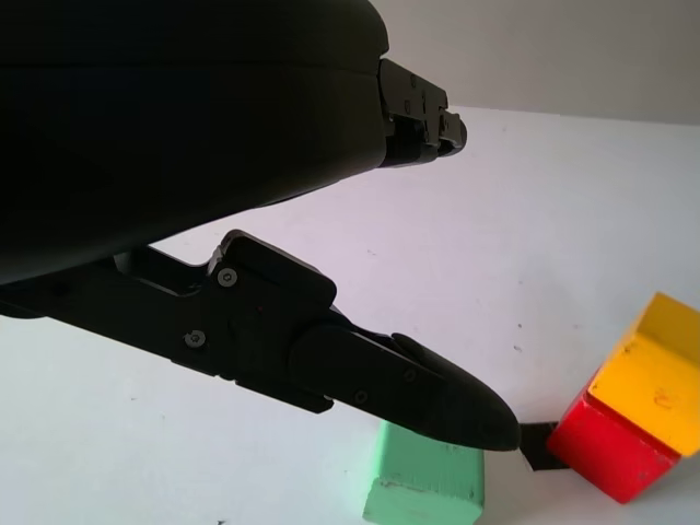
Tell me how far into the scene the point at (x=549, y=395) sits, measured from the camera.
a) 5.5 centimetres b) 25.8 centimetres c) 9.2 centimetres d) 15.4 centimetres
b)
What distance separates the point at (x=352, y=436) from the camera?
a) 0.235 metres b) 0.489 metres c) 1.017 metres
a)
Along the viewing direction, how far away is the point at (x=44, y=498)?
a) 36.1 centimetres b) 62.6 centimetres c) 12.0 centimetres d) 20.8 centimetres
d)
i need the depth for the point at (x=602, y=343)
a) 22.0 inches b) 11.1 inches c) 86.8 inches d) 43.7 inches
b)
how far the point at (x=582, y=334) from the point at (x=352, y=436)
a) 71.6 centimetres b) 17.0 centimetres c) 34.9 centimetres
b)
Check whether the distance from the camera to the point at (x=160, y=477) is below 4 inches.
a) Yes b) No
b)
